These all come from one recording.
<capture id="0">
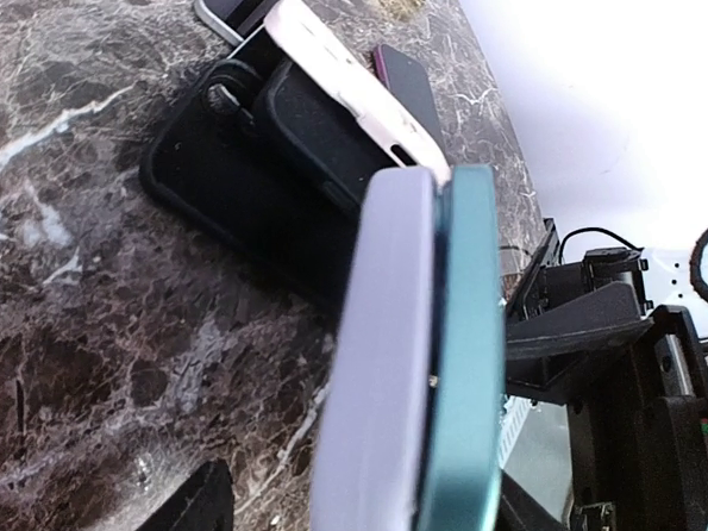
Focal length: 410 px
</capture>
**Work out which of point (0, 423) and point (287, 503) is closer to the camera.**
point (0, 423)

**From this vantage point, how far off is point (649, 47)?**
~0.457 meters

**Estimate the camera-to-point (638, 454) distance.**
~0.109 meters

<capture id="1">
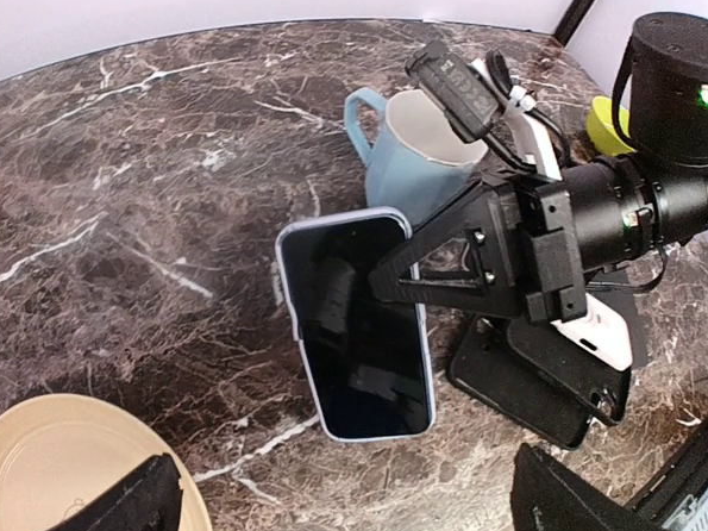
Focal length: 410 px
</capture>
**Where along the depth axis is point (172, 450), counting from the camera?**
~0.251 meters

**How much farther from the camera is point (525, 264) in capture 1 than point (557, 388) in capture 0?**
0.028 meters

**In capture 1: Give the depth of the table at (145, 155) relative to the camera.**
~0.357 meters

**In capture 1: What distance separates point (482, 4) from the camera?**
~0.618 meters

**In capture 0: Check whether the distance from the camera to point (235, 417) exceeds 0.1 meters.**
yes

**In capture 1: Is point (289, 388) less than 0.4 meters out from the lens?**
yes

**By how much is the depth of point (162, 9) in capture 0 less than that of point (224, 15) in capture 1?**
0.325 meters

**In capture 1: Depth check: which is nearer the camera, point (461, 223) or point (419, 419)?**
point (461, 223)

